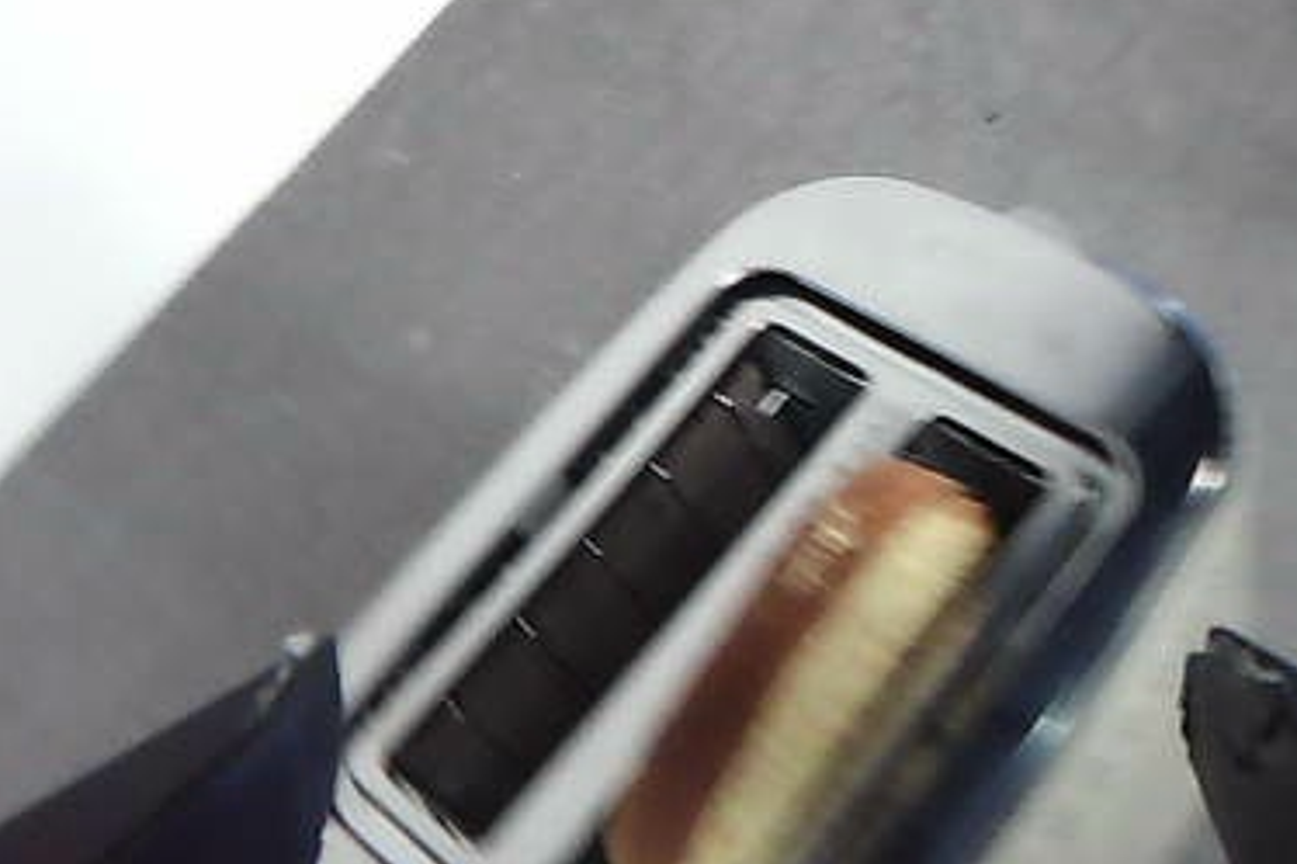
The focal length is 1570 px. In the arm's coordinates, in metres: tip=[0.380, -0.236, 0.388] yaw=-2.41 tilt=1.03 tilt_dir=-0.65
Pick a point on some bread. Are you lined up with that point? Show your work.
Bread: at (813, 699)
Spot straight below the gripper: below the image
Gap right in the image ≈ -0.042 m
Gap up in the image ≈ 0.076 m
Image right, in the arm's axes = (cos(yaw), sin(yaw)) = (cos(-2.41), sin(-2.41)) = (-0.744, -0.668)
Image up, in the arm's axes = (-sin(yaw), cos(yaw)) = (0.668, -0.744)
Move = gap right · image right + gap up · image up = -0.042 · (-0.744, -0.668) + 0.076 · (0.668, -0.744) = (0.082, -0.028) m
Target = tip + move = (0.380, -0.236) + (0.082, -0.028) = (0.462, -0.264) m
Distance to move = √(0.082² + (-0.028)²) = 0.087 m
Lined up (within 0.02 m)? 0.087 ≥ 0.02, so no
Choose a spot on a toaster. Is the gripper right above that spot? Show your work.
Toaster: at (1021, 282)
Spot straight below the gripper: below the image
Gap right in the image ≈ 0.007 m
Gap up in the image ≈ 0.184 m
Image right, in the arm's axes = (cos(yaw), sin(yaw)) = (cos(-2.41), sin(-2.41)) = (-0.744, -0.668)
Image up, in the arm's axes = (-sin(yaw), cos(yaw)) = (0.668, -0.744)
Move = gap right · image right + gap up · image up = 0.007 · (-0.744, -0.668) + 0.184 · (0.668, -0.744) = (0.118, -0.142) m
Target = tip + move = (0.380, -0.236) + (0.118, -0.142) = (0.498, -0.378) m
Distance to move = √(0.118² + (-0.142)²) = 0.185 m
Lined up (within 0.02 m)? 0.185 ≥ 0.02, so no
